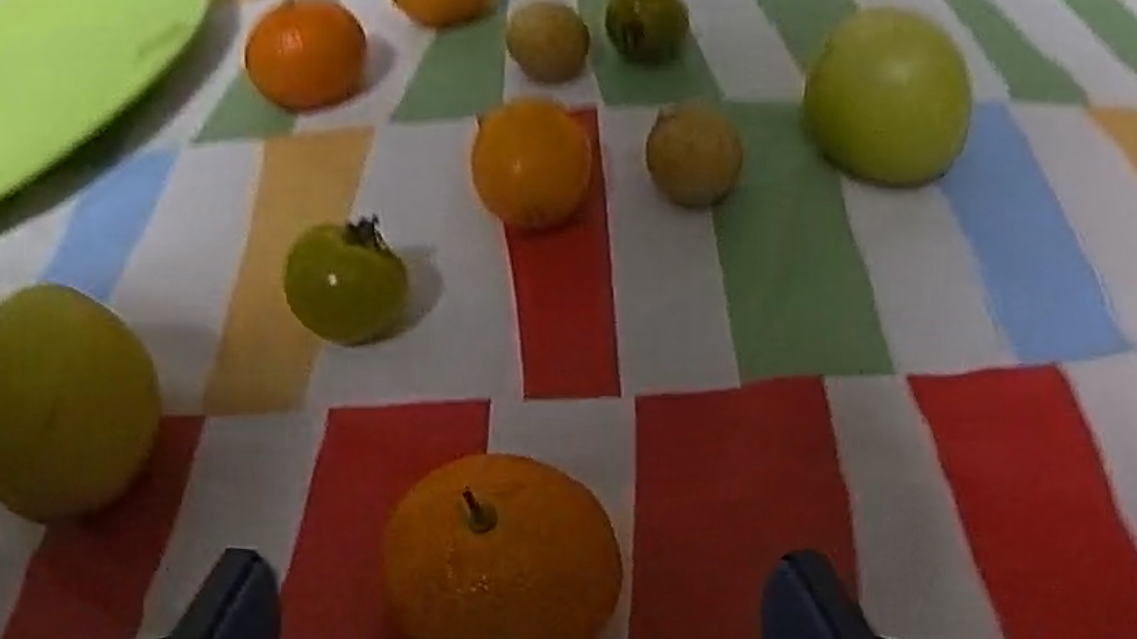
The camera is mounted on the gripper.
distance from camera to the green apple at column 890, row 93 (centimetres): 20
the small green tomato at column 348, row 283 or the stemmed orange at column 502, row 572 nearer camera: stemmed orange
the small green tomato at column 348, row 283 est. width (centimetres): 3
